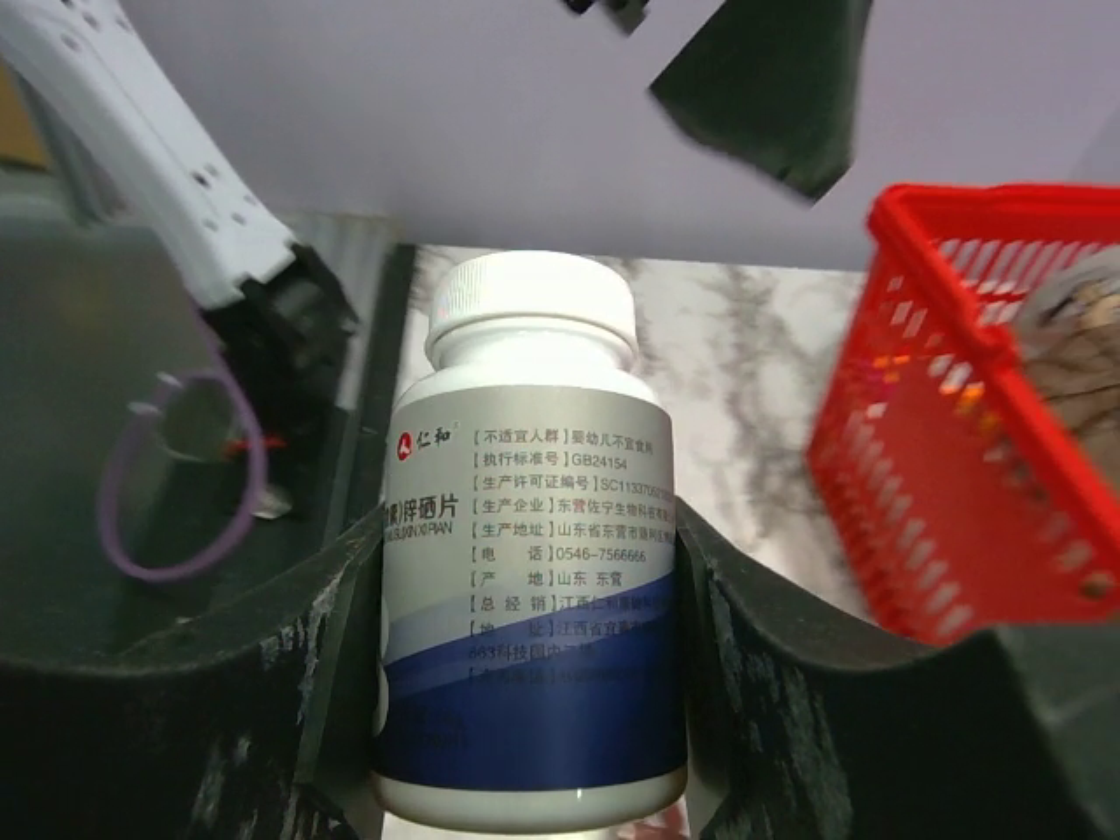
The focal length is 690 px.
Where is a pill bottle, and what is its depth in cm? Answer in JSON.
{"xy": [531, 718], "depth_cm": 8.9}
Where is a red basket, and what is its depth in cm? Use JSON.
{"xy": [973, 517], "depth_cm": 37.3}
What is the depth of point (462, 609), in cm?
9.4
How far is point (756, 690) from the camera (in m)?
0.07
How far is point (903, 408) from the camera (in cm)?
43.0
